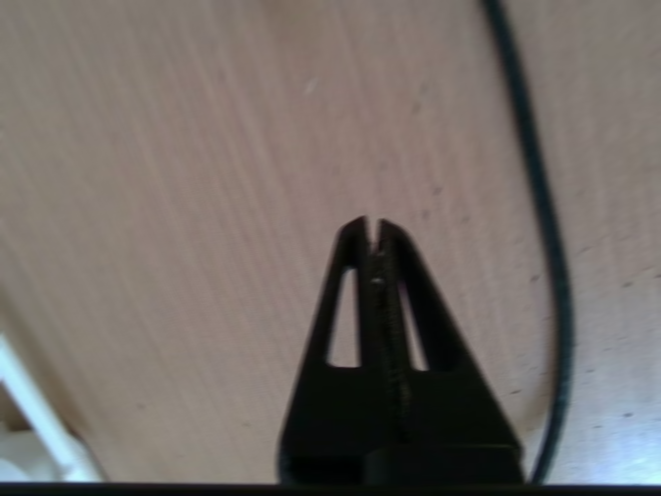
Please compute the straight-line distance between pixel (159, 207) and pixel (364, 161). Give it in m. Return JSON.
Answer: {"value_m": 0.103}
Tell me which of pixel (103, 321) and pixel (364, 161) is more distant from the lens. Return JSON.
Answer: {"value": "pixel (103, 321)"}
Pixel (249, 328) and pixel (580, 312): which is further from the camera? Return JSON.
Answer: {"value": "pixel (249, 328)"}
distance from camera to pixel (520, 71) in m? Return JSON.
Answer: {"value_m": 0.145}
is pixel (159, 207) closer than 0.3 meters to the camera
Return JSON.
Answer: {"value": true}
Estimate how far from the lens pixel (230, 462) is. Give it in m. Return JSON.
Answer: {"value_m": 0.275}
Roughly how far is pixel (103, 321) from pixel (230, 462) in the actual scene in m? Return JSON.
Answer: {"value_m": 0.115}
